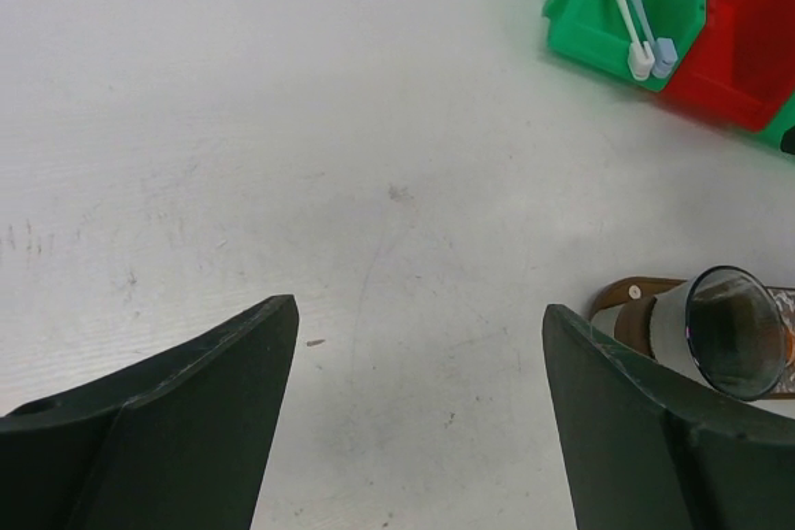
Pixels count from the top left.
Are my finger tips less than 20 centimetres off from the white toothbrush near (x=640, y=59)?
no

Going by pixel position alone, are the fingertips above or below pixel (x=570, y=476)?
above

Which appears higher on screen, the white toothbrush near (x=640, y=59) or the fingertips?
the white toothbrush near (x=640, y=59)

